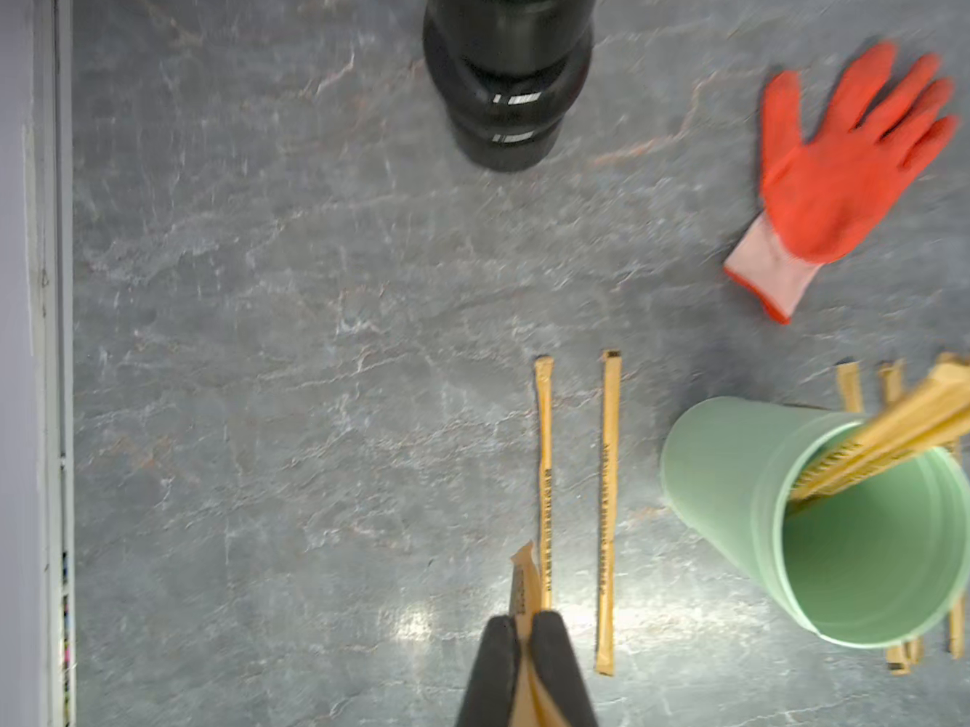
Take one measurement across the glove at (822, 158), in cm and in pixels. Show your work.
Actual span ≈ 12.7 cm
Opposite edges: (762, 105), (885, 214)
Span in the image = √((885 - 762)² + (214 - 105)²) = 164 px
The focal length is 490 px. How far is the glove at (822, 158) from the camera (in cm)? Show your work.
Depth = focal length · actual span / span in the image = 490 · 12.7 / 164 = 37.9 cm
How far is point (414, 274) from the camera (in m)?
0.385
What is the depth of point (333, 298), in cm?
38.3
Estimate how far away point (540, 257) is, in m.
0.390
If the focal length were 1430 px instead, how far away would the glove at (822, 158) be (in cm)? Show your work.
Depth = focal length · actual span / span in the image = 1430 · 12.7 / 164 = 110.7 cm
